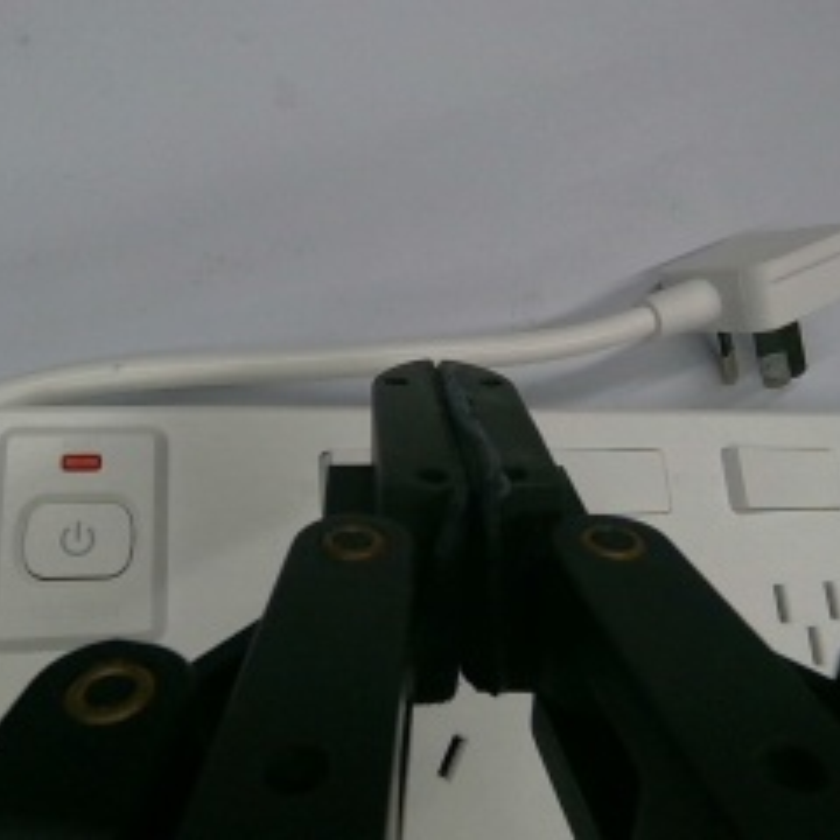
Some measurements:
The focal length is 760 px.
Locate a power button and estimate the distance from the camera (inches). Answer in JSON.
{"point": [82, 537], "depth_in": 5.2}

